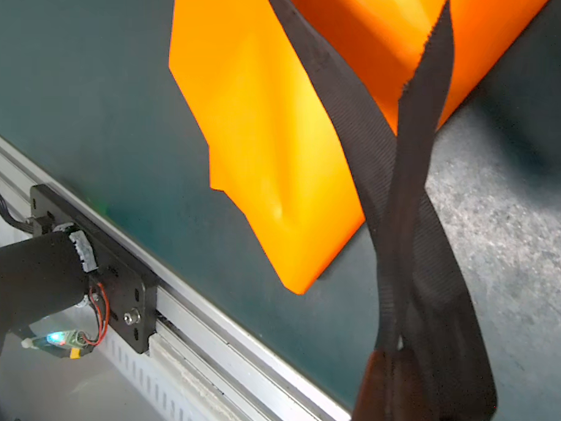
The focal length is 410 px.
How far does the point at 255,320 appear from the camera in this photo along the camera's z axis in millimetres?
297

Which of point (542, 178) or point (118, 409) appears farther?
point (118, 409)

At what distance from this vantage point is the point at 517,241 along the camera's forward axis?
0.154 m

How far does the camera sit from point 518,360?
0.168 m

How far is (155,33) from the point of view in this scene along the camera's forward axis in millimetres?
299

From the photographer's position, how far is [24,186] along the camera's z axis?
53.3 cm

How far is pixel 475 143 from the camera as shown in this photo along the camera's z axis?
15.5cm

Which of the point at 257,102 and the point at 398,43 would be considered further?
the point at 257,102

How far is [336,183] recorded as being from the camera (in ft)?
0.608

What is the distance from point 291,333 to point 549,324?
0.156 m

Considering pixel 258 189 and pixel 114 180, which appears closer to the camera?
pixel 258 189

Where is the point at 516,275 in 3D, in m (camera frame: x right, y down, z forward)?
(0.097, 0.026, 0.158)

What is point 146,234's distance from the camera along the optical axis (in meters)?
0.373

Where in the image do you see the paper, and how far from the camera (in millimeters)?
(262, 138), 201 millimeters

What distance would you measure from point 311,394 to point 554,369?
151mm

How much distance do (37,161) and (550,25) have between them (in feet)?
1.677

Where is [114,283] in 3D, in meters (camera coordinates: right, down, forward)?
(-0.128, 0.051, 0.397)

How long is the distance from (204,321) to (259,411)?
71 mm

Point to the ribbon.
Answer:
(345,89)
